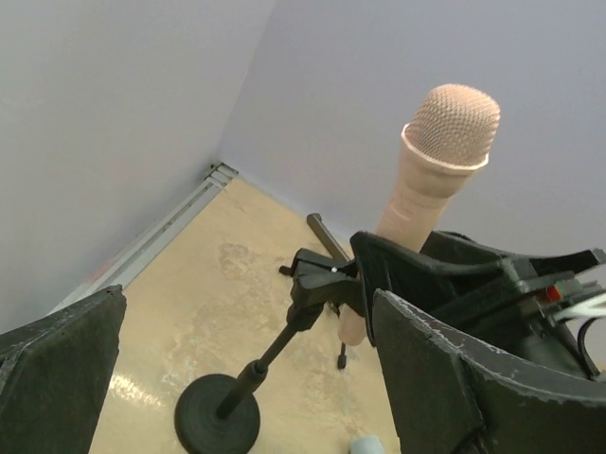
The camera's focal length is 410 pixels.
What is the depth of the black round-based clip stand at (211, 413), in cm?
52.7
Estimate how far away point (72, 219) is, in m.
0.490
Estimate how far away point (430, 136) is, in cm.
21.7
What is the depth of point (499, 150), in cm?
67.7
